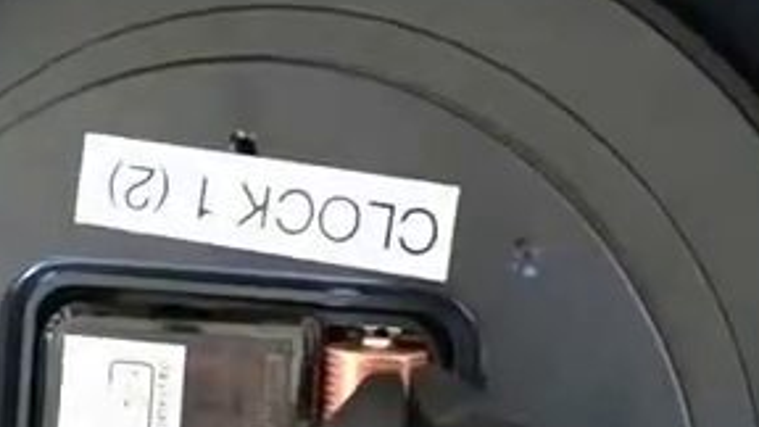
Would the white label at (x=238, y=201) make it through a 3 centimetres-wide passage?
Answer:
yes
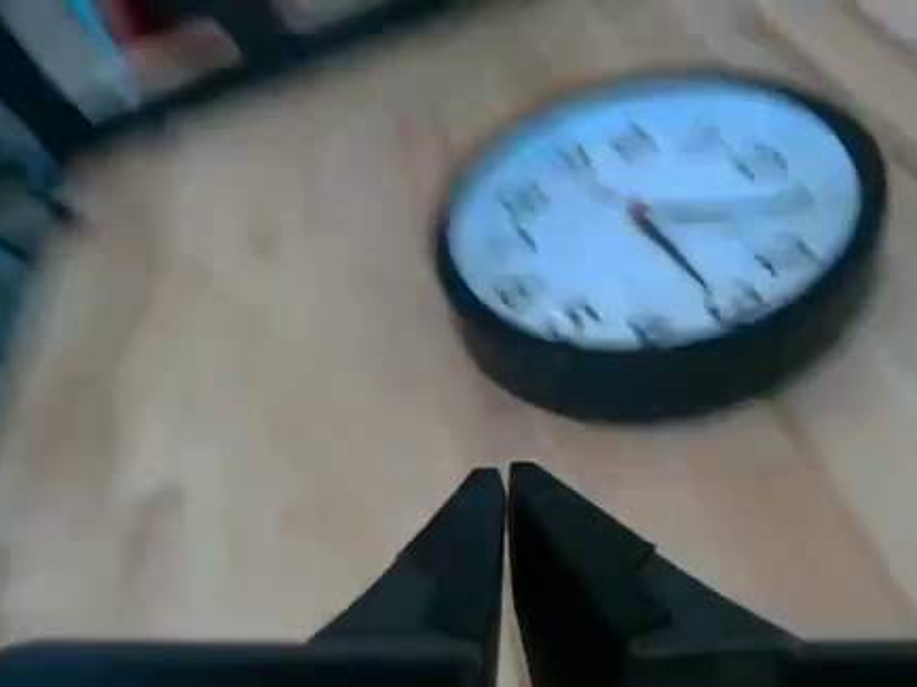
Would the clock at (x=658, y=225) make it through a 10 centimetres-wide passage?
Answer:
no
